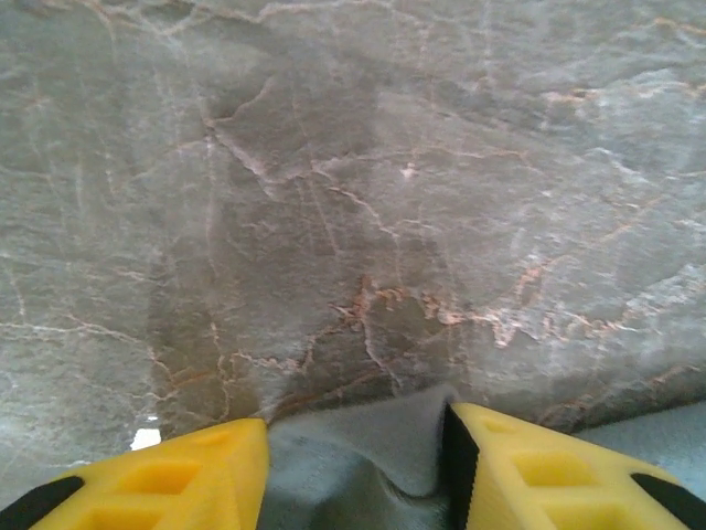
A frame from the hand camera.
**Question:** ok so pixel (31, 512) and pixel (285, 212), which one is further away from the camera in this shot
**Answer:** pixel (285, 212)

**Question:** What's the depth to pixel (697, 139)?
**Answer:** 3.4 inches

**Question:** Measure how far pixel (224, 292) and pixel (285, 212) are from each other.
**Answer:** 0.8 inches

